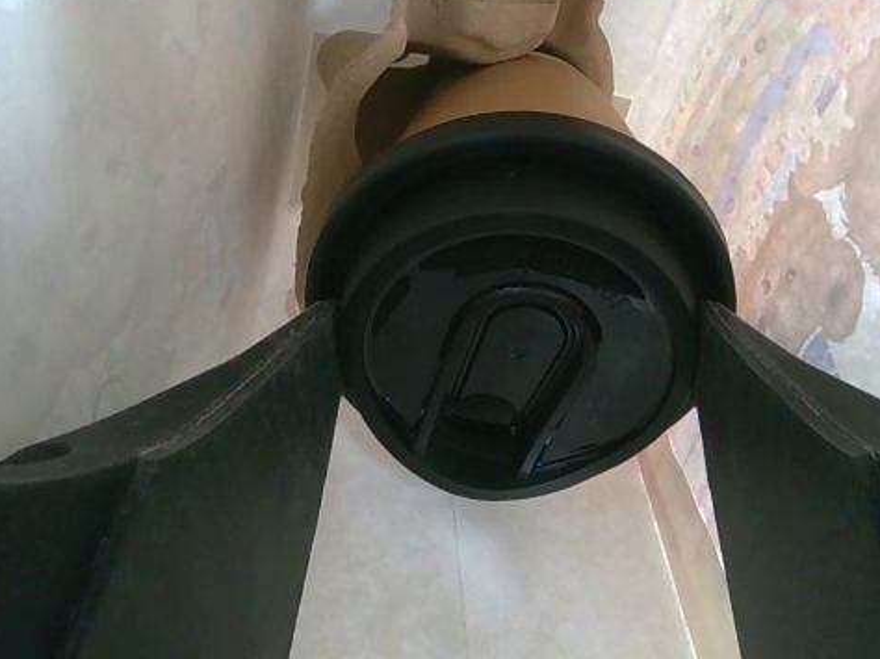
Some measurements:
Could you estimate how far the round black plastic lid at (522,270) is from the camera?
Approx. 0.131 meters.
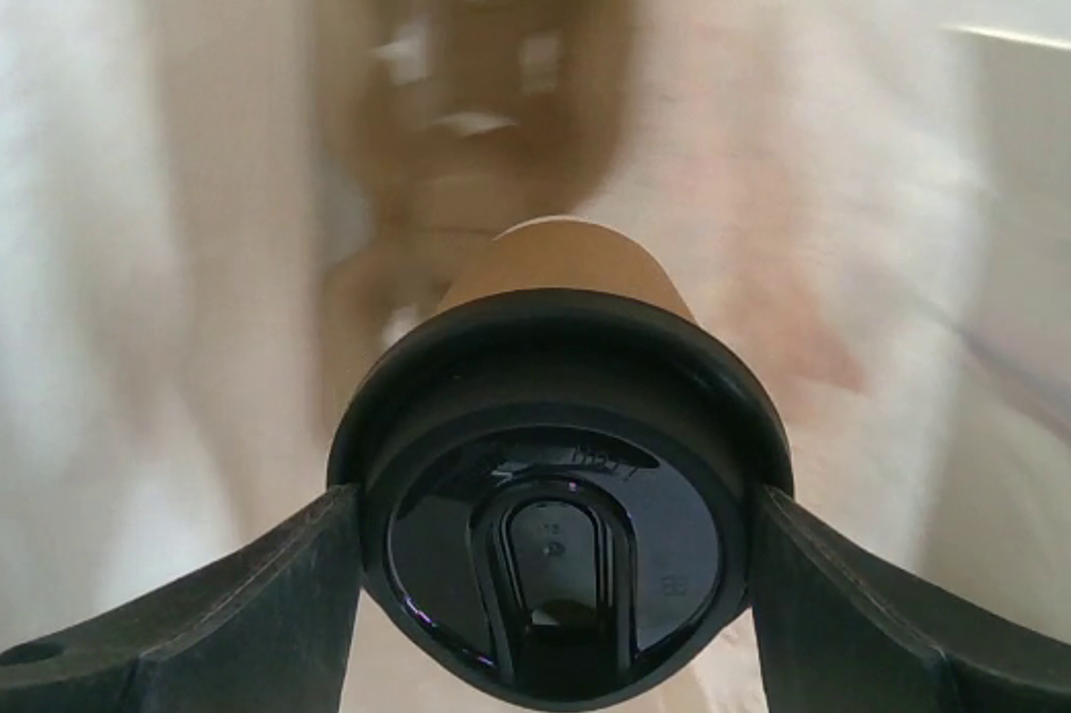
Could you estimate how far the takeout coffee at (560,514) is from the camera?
Approx. 0.139 meters.
